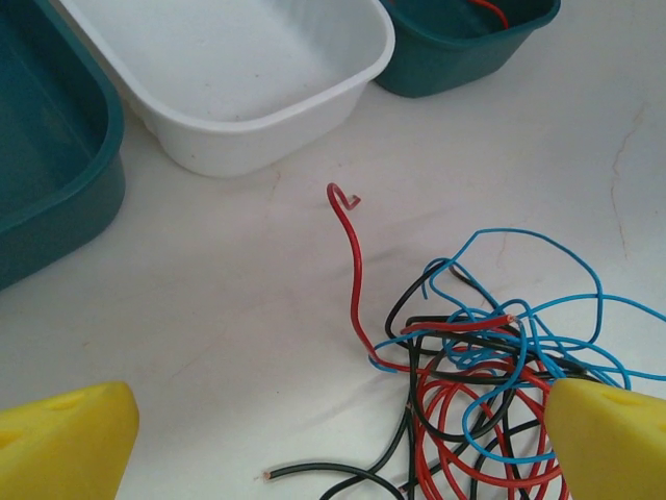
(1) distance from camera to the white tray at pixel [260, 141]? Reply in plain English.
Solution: Estimated at 8.6 inches.
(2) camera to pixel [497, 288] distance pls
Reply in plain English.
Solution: The depth is 10.6 inches.
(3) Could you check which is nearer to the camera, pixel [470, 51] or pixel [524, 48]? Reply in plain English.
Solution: Pixel [470, 51] is closest.
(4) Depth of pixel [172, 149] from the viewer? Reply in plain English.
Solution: Roughly 9.0 inches from the viewpoint.
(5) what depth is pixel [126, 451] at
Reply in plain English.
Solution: It's roughly 3.6 inches from the lens.
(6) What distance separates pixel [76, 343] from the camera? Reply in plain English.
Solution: It's about 7.9 inches away.
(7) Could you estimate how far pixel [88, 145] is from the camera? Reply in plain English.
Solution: Pixel [88, 145] sits about 9.3 inches away.
